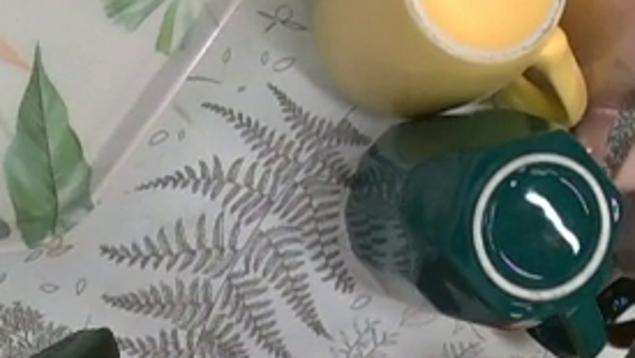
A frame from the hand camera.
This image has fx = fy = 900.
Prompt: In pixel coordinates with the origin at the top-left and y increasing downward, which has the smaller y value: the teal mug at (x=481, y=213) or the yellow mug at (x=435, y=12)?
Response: The yellow mug

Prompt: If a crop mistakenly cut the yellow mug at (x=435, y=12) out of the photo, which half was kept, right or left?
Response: Left

